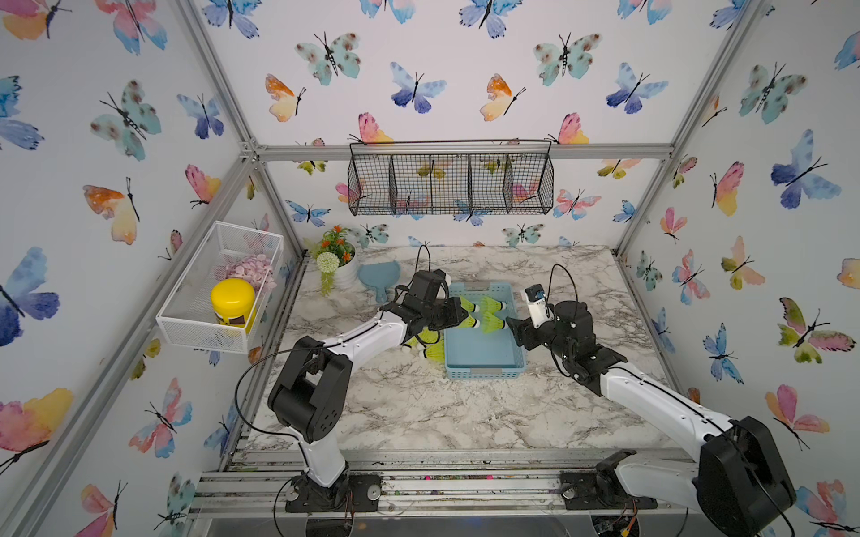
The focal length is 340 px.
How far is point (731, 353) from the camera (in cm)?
78.9
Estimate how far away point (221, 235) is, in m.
0.777
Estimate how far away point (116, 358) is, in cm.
53.4
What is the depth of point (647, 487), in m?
0.580
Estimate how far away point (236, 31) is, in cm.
75.3
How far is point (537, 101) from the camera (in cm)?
87.2
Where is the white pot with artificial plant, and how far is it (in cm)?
(334, 256), 101.4 cm
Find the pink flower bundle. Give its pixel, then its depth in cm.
(258, 269), 70.5 cm
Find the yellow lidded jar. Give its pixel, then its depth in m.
(232, 300), 0.641 m
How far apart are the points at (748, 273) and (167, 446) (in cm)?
128.3
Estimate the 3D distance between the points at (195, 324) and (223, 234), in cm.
25.8
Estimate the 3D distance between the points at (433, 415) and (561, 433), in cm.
32.2
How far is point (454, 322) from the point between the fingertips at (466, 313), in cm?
11.0
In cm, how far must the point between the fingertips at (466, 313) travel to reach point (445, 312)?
11.5
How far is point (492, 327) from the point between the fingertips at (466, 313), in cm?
13.0
